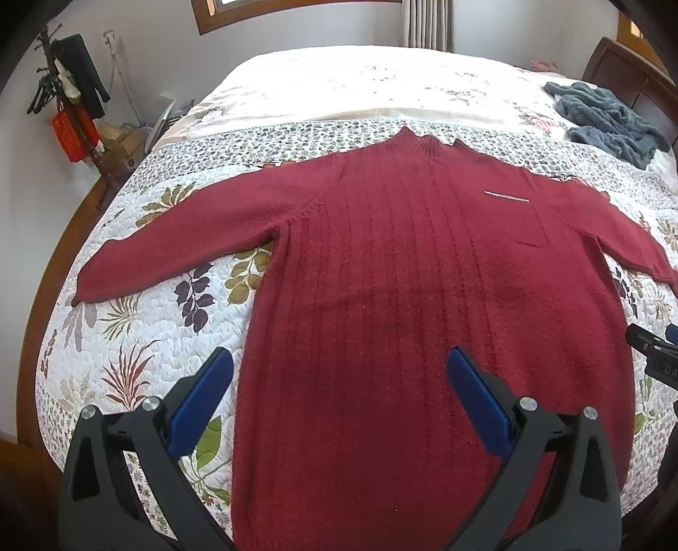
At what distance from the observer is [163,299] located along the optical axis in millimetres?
266

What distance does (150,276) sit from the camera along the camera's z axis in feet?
0.93

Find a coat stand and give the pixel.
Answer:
[72,110]

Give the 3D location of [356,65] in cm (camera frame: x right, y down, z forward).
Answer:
(5.6, -80.3, 73.3)

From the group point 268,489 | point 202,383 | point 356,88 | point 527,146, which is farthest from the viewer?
point 356,88

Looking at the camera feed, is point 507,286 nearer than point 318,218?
Yes

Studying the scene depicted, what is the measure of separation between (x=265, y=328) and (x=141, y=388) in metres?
0.17

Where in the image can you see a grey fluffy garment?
(606, 123)

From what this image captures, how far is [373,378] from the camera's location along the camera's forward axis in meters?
0.21

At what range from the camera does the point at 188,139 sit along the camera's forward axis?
52.7 centimetres

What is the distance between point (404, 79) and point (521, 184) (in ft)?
1.91

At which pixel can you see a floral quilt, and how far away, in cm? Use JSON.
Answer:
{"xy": [127, 339], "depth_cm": 23.6}

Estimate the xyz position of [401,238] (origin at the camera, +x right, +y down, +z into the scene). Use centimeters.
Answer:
(6.7, -4.5, 28.3)

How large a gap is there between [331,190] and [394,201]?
8.6cm

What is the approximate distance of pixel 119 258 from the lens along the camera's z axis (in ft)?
1.01

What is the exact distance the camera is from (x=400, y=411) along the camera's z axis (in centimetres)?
19.2

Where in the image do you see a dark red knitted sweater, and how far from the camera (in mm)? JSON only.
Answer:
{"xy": [403, 276], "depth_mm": 257}

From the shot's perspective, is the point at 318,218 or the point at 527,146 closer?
the point at 318,218

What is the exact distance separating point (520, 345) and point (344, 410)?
0.592 ft

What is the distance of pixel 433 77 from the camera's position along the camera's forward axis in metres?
0.64

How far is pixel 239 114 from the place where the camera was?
1.896ft
